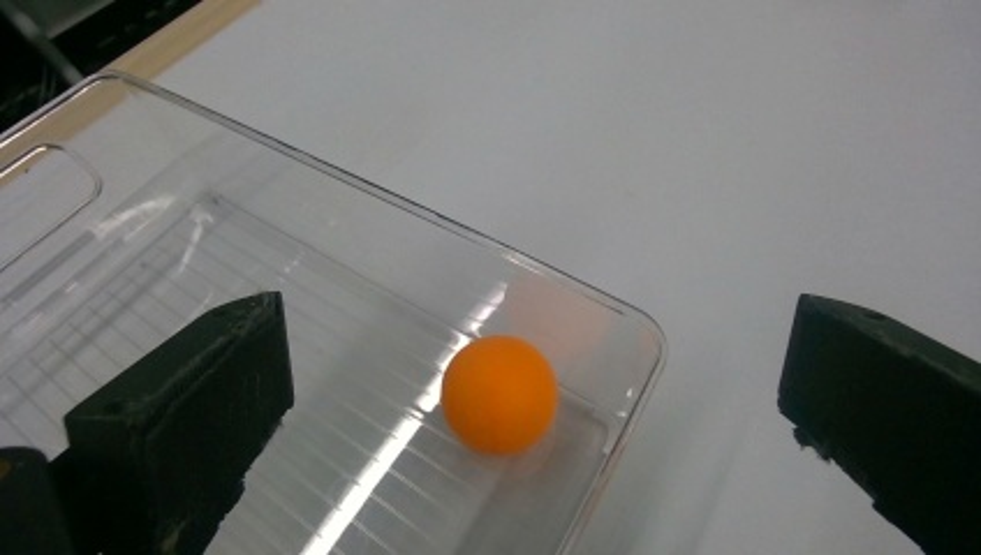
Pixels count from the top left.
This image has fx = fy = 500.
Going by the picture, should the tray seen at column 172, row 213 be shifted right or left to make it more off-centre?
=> left
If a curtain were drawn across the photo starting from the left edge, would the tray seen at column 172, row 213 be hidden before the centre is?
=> yes
